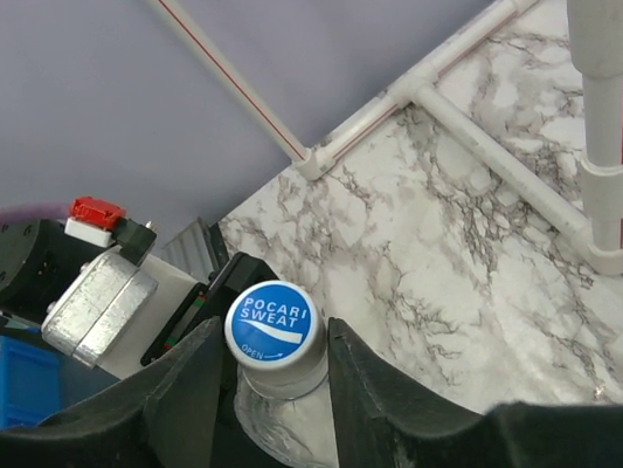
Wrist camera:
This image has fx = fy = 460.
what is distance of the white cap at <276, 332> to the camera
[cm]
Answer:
13.6 cm.
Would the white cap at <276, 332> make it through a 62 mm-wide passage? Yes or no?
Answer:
Yes.
